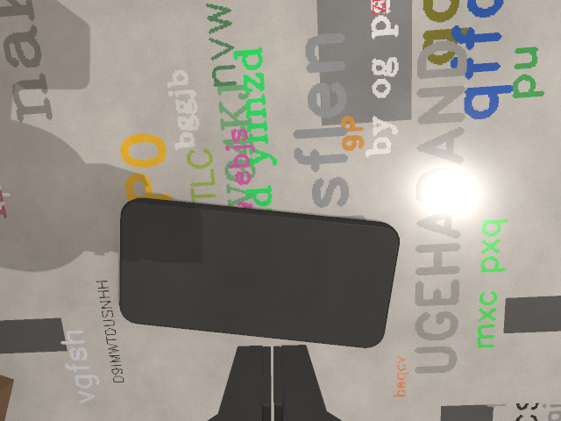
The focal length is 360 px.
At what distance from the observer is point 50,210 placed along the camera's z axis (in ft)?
0.698

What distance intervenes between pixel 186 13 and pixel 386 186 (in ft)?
0.464

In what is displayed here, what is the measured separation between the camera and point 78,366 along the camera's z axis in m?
0.232

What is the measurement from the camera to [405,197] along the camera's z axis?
0.205 meters

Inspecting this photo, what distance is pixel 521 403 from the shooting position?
22.7 centimetres

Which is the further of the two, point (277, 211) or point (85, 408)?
point (85, 408)

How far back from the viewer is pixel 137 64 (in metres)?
0.195

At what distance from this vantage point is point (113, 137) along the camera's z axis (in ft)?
0.667

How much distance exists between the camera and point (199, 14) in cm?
18.9

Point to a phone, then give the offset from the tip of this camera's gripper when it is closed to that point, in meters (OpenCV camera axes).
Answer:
[256,272], offset (-0.011, -0.014, 0.100)

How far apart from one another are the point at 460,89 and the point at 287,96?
0.301ft

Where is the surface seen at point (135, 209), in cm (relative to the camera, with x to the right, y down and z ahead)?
(-8.1, -0.1, 20.2)

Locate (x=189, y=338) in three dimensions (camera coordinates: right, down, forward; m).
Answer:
(-0.056, 0.079, 0.226)

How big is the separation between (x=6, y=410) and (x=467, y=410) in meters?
0.300

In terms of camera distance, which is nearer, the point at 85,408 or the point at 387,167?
the point at 387,167

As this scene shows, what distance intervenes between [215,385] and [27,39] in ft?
0.746

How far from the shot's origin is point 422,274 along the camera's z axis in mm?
213
